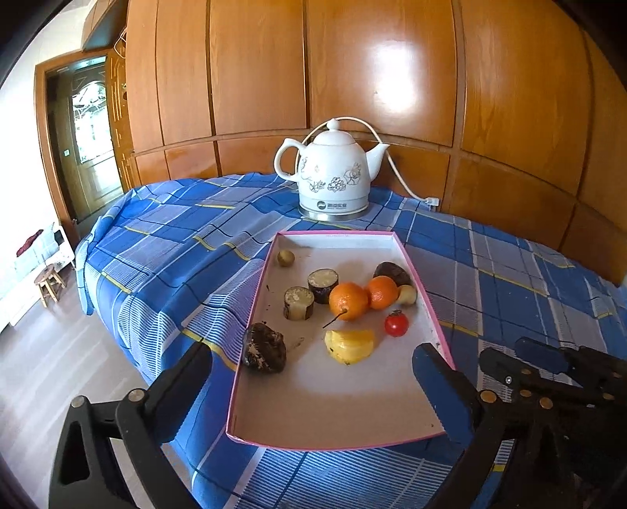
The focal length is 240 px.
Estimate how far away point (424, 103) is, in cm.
40.8
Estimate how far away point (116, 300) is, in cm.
30.7
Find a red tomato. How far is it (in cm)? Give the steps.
Position in the image: (397, 324)
Endpoints: (386, 332), (406, 316)
Apparent size = sqrt((406 - 386)^2 + (332 - 316)^2) = 26 px
Actual size ≈ 2.6 cm
Distance from the camera = focal length * actual size / apparent size = 240 * 2.6 / 26 = 24.0 cm
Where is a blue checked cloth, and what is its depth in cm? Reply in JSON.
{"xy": [168, 269], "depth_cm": 33.9}
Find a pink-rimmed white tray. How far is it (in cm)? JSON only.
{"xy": [321, 403], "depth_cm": 18.8}
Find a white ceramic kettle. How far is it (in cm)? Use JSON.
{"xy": [334, 175], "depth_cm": 41.4}
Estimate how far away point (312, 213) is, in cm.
47.4
